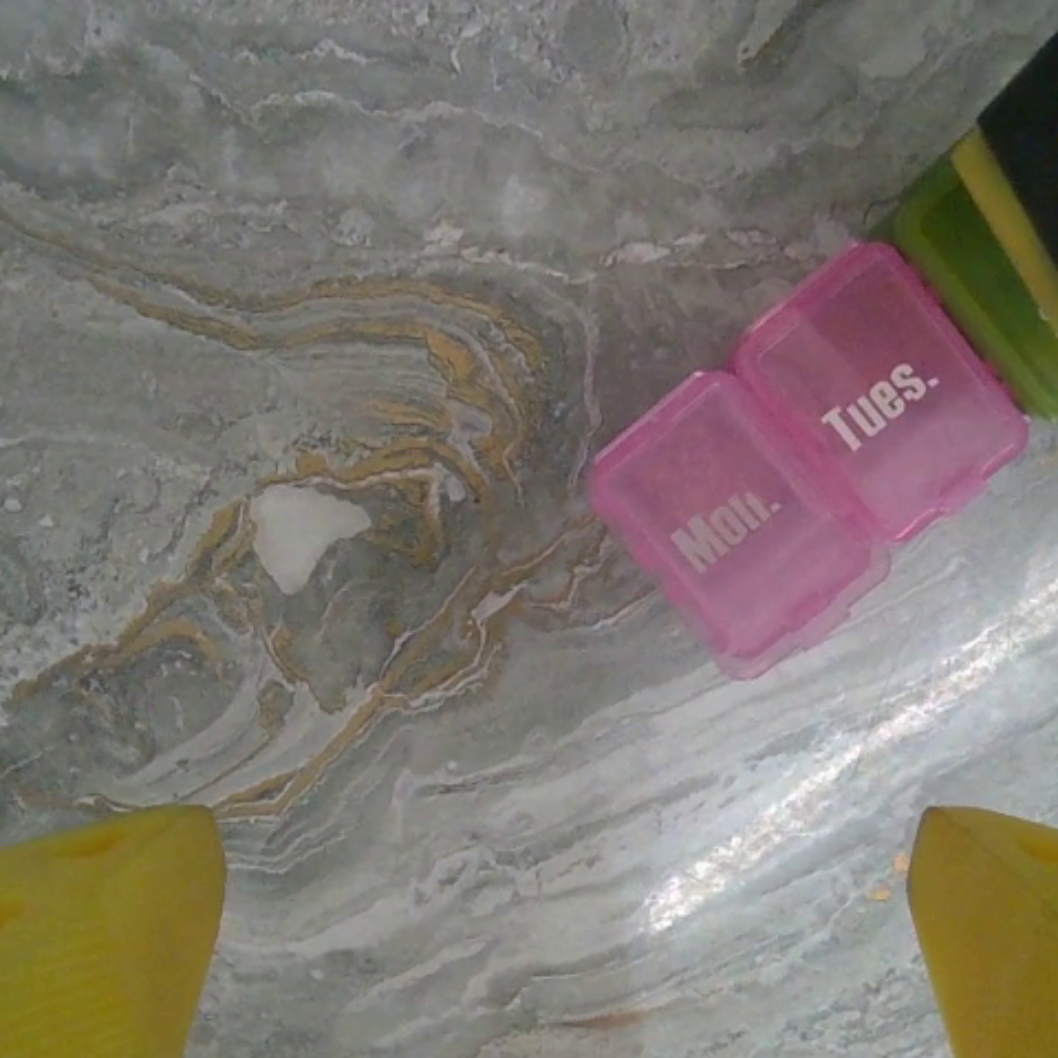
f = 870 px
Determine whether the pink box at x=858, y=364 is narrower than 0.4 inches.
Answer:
Nope.
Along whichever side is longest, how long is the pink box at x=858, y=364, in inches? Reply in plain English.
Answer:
Physically, the pink box at x=858, y=364 is about 1.6 inches in length.
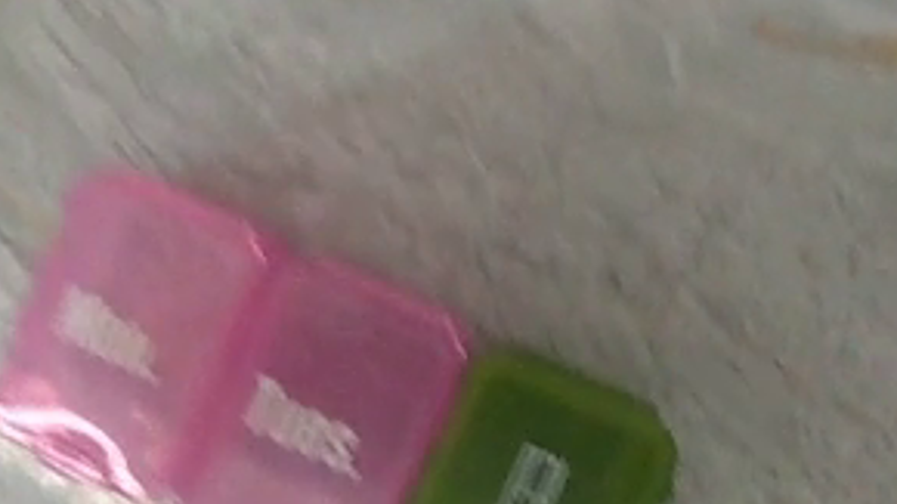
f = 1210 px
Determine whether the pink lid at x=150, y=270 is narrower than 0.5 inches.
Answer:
Nope.
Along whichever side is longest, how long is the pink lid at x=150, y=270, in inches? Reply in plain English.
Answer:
Physically, the pink lid at x=150, y=270 is about 1.6 inches in length.
